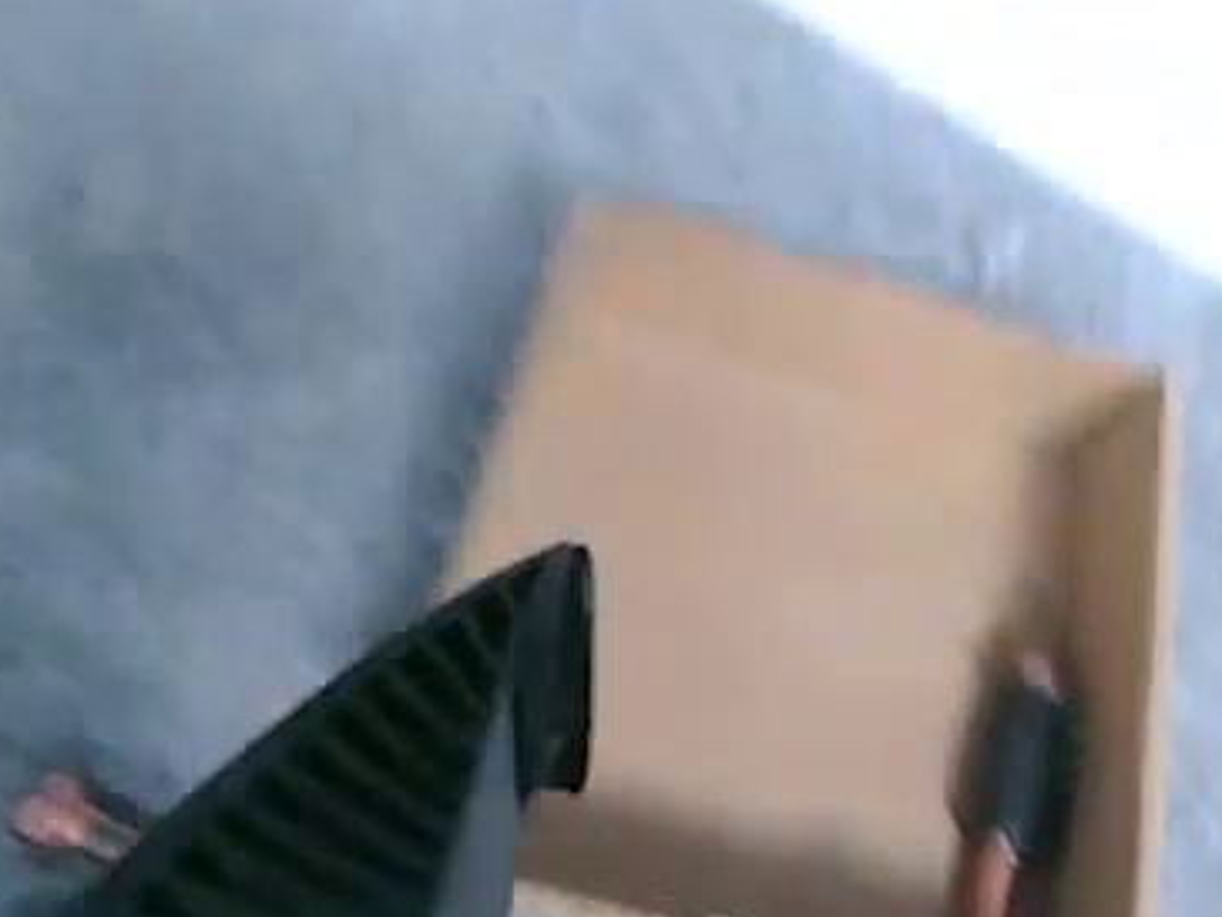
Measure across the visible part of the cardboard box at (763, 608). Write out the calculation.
True size ≈ 16.7 cm
Endpoints: (468, 522), (1164, 726)
Apparent size = √((1164 - 468)² + (726 - 522)²) = 725 px
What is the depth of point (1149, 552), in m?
0.364
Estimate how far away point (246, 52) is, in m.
0.423
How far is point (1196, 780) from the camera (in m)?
0.377
